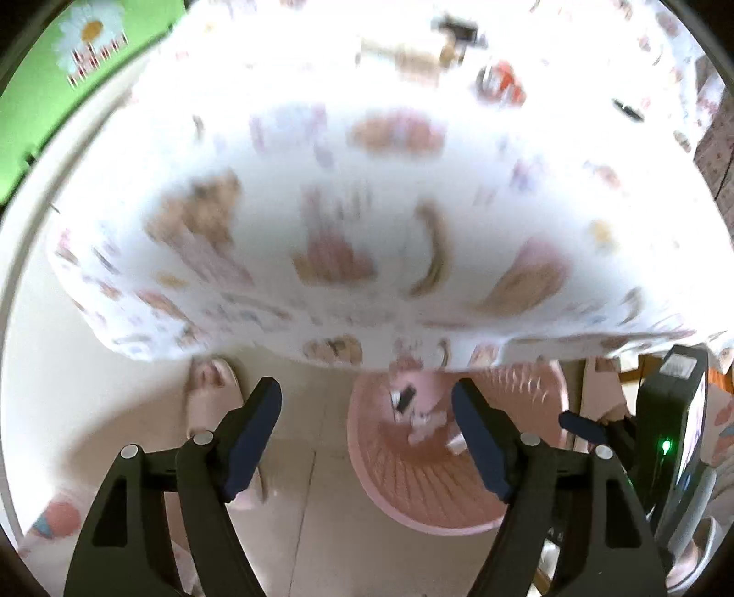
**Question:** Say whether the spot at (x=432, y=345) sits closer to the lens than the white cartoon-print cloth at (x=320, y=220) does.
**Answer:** no

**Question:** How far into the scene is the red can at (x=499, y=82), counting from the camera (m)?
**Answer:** 0.081m

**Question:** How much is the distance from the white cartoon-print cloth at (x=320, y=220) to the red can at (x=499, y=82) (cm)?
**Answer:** 10.0cm

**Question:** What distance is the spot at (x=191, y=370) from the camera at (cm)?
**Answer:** 42.0cm

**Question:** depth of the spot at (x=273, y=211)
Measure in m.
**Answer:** 0.071m

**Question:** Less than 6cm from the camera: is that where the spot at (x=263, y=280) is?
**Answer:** no

